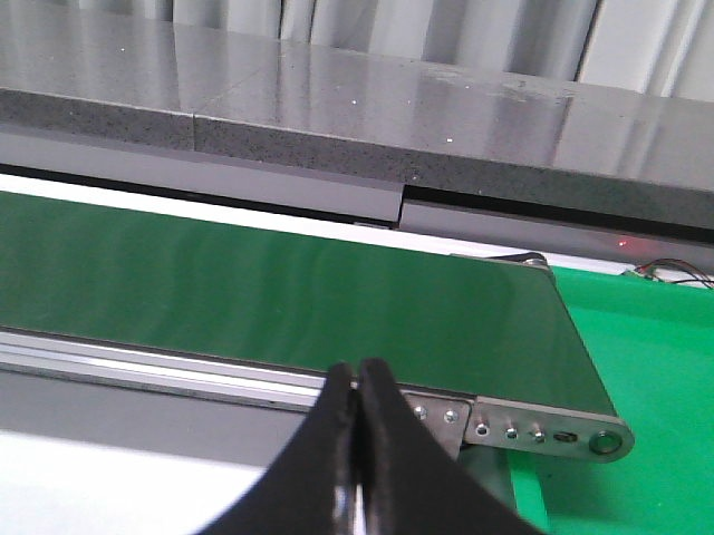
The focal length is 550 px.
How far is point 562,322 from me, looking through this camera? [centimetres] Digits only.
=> 34.8
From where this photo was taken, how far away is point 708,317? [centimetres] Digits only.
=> 49.5
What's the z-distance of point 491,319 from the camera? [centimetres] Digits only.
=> 34.1
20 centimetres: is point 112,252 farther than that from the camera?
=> Yep
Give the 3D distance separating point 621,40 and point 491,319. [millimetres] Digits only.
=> 955
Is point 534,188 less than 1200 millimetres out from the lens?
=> Yep
